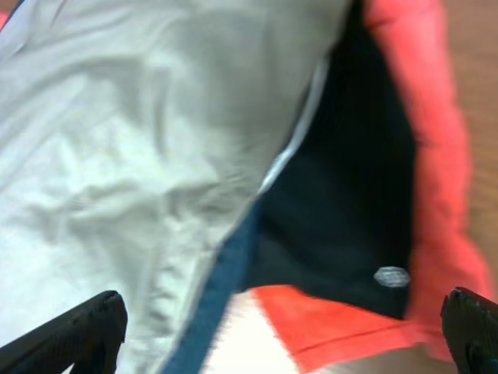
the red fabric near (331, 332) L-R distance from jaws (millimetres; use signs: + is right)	+40
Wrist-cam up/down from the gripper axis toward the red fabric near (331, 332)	down
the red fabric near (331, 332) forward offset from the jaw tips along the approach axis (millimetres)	129
